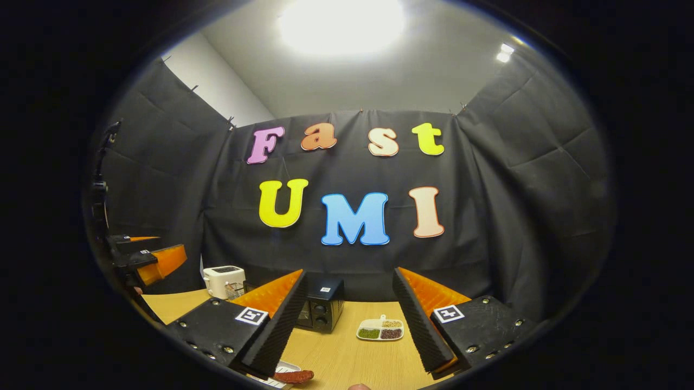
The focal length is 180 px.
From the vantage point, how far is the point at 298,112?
7.675 feet

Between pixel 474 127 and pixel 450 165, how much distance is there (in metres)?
0.395

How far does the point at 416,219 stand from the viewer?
2.671 feet

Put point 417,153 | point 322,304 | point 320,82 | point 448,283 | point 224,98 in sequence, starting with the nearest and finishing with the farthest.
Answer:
1. point 322,304
2. point 448,283
3. point 417,153
4. point 224,98
5. point 320,82

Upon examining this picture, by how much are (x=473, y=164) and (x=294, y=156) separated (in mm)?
1102

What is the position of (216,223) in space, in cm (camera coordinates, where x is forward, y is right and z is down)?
(92.1, -90.1, 18.8)

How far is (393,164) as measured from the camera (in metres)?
0.918

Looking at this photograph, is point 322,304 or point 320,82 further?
point 320,82

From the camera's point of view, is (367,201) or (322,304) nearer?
(322,304)

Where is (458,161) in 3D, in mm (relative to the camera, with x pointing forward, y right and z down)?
(872, 652, -253)

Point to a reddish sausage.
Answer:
(293,376)

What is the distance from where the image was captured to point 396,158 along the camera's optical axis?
929mm

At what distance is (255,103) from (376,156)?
222.4 centimetres

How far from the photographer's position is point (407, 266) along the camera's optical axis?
750mm

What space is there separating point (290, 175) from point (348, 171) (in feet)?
1.142

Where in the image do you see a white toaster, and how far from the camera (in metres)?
(223,280), 0.563 metres

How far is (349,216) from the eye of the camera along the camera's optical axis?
2.841 ft

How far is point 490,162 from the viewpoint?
2.347ft

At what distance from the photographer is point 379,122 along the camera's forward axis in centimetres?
102.7
